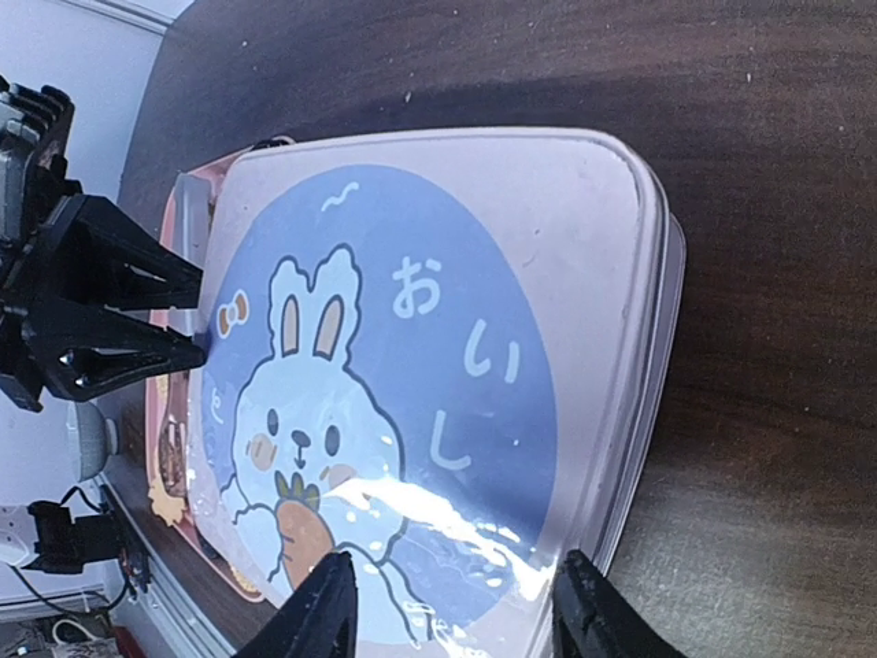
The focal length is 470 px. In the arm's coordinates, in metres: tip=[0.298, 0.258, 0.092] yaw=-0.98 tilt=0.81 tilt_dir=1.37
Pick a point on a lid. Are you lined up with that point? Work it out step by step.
Lid: at (428, 309)
Where the gripper would land if lowered vertically: (495, 552)
Error right in the image ≈ -0.016 m
Error up in the image ≈ 0.062 m
Image right, in the arm's axes = (cos(yaw), sin(yaw)) = (cos(-0.98), sin(-0.98)) = (0.557, -0.830)
Image up, in the arm's axes = (-sin(yaw), cos(yaw)) = (0.830, 0.557)
Move = error right × image right + error up × image up = -0.016 × (0.557, -0.830) + 0.062 × (0.830, 0.557) = (0.043, 0.048) m
Target = tip + move = (0.298, 0.258) + (0.043, 0.048) = (0.341, 0.306) m
Length of the move = √(0.043² + 0.048²) = 0.064 m
Lined up (within 0.02 m)? 0.064 ≥ 0.02, so no
